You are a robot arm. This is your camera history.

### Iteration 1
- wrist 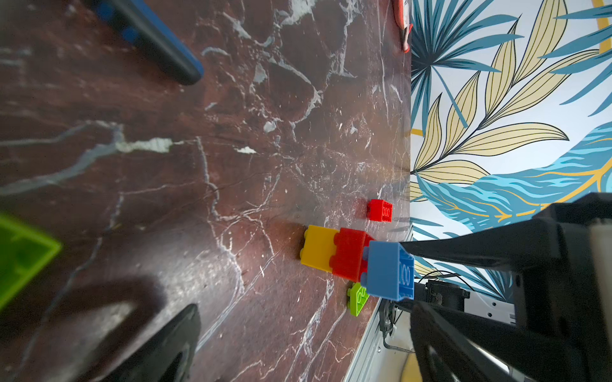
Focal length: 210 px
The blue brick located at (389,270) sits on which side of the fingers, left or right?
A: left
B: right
B
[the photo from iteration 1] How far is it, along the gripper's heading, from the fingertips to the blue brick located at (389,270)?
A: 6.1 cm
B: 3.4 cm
B

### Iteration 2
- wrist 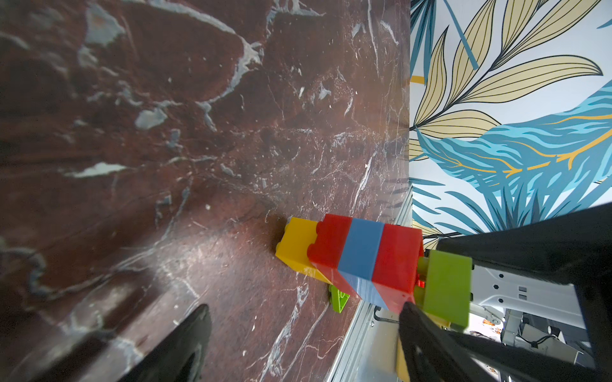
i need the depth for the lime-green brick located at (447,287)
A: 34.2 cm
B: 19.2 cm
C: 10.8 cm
C

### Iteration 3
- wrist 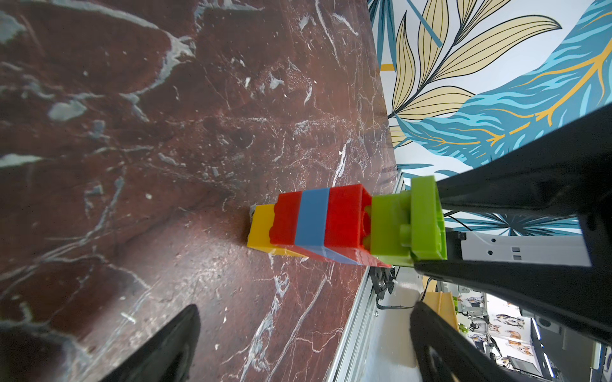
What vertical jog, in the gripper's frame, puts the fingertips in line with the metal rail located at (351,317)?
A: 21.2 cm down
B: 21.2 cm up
A

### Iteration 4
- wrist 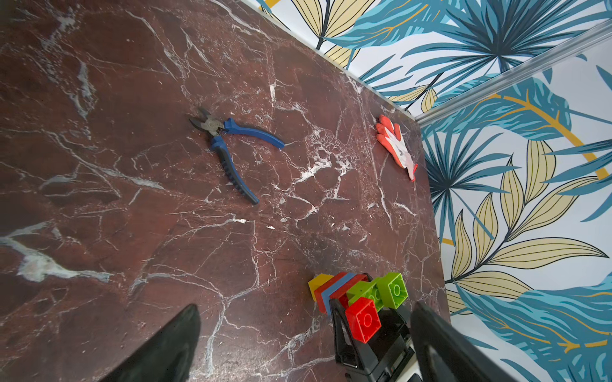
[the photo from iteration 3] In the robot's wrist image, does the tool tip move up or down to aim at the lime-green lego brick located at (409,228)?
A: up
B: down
A
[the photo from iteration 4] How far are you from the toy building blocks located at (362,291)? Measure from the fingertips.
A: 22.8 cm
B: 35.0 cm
A
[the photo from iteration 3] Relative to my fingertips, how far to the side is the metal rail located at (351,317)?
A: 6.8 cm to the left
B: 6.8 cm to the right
B
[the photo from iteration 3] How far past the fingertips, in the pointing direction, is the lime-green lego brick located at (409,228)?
1.4 cm.
